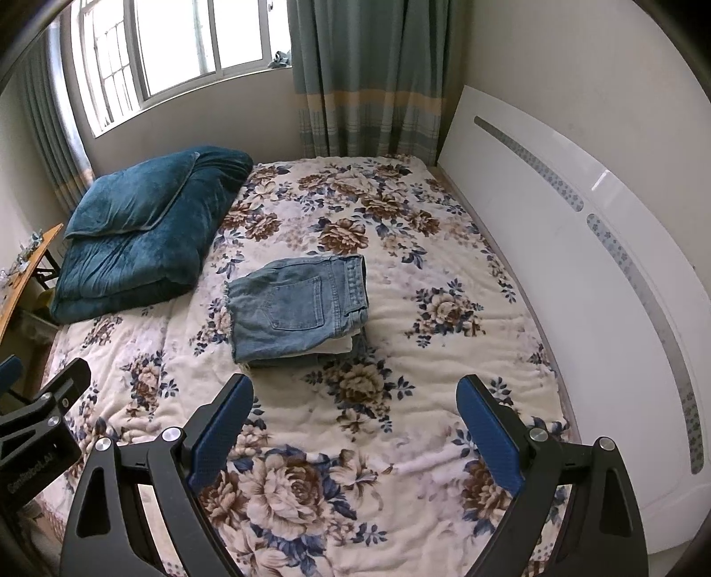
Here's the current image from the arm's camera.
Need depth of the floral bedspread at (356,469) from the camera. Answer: Approx. 48 centimetres.
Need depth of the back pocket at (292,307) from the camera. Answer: Approx. 60 centimetres.
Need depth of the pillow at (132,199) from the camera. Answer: Approx. 73 centimetres.
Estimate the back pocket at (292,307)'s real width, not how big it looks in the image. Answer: Approx. 13 centimetres.
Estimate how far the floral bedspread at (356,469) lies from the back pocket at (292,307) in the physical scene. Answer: Approx. 38 centimetres.
